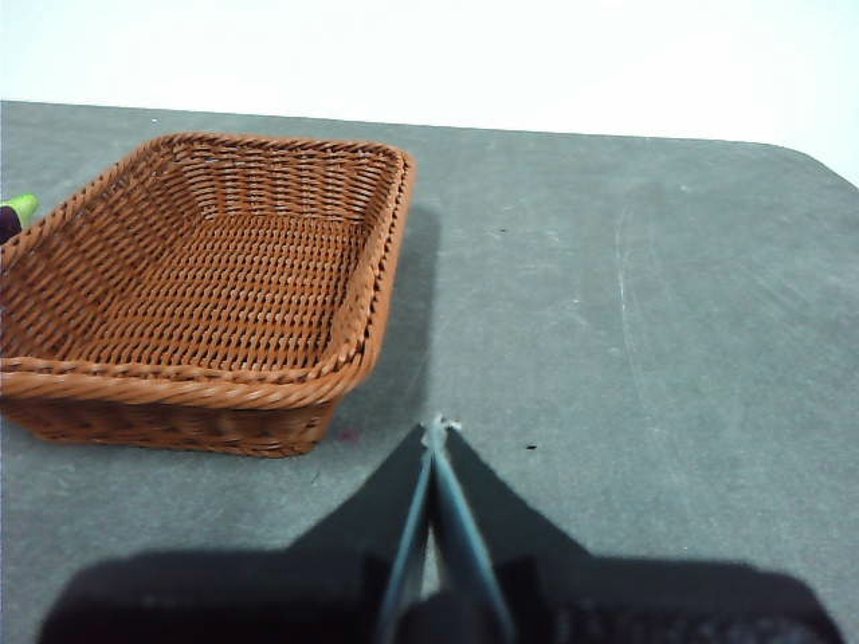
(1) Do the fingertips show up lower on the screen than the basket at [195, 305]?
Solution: Yes.
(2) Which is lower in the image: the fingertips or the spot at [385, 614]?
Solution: In the image, the spot at [385, 614] appears lower than the fingertips.
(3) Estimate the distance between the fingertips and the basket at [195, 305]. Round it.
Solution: Distance from the claw tips to the basket is estimated at 0.26 metres.
